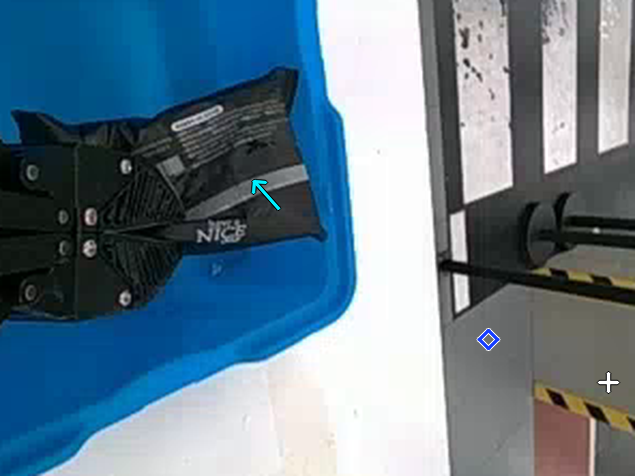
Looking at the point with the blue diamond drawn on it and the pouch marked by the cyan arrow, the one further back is the point with the blue diamond drawn on it.
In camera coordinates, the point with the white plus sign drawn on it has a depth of 2.13 m.
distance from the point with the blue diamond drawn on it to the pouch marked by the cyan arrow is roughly 2.09 m
